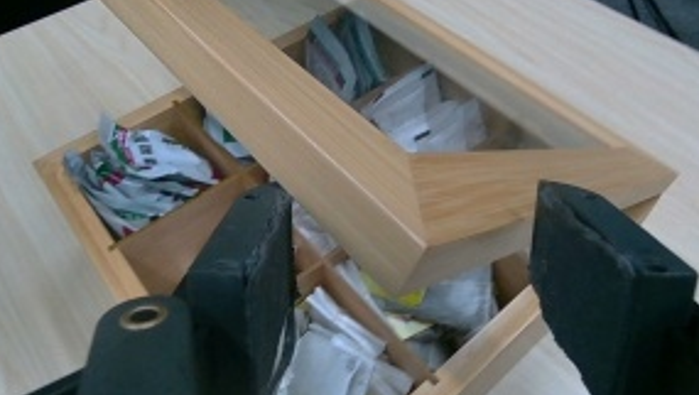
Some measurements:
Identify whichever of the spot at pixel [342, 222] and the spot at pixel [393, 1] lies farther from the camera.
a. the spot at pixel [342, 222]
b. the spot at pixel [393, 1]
b

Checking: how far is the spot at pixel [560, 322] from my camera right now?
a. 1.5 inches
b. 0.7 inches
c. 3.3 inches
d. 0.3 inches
c

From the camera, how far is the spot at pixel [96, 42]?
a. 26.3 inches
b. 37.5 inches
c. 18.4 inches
c

